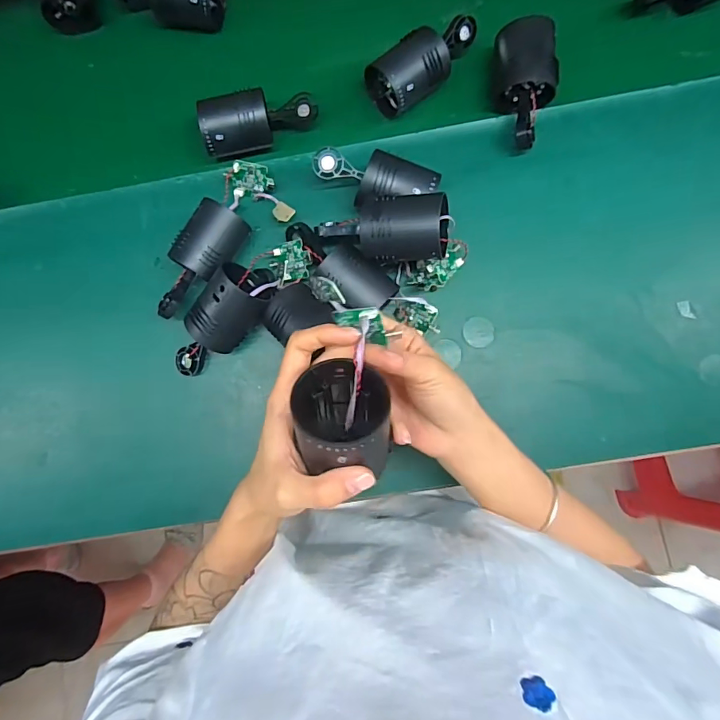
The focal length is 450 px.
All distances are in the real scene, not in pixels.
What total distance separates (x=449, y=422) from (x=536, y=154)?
0.30 metres

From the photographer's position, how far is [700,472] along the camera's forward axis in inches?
50.37

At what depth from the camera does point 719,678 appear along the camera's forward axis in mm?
221

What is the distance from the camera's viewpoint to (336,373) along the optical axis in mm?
271

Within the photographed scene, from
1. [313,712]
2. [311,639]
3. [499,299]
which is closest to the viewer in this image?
[313,712]

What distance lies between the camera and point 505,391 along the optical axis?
17.77 inches

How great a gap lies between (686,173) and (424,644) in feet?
1.63

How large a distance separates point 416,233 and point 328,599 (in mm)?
262

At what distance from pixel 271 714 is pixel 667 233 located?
50.5 cm

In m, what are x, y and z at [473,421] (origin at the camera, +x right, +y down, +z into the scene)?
(0.075, 0.040, 0.329)

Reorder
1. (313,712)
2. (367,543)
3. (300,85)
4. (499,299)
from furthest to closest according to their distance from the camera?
(300,85)
(499,299)
(367,543)
(313,712)

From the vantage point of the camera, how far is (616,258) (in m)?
0.46

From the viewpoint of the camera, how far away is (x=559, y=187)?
0.46m

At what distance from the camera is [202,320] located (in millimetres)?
381

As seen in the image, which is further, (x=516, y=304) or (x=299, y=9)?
(x=299, y=9)

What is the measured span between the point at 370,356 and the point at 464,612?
0.468ft

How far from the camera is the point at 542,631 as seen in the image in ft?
0.81

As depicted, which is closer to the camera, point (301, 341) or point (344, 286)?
point (301, 341)

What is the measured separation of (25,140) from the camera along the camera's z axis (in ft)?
2.82

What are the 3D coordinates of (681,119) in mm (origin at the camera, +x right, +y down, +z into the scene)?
(317, -244, 482)

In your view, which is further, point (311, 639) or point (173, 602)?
point (173, 602)

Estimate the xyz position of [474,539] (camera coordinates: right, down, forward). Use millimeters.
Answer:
(72, 117, 321)

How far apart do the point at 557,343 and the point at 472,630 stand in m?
0.29
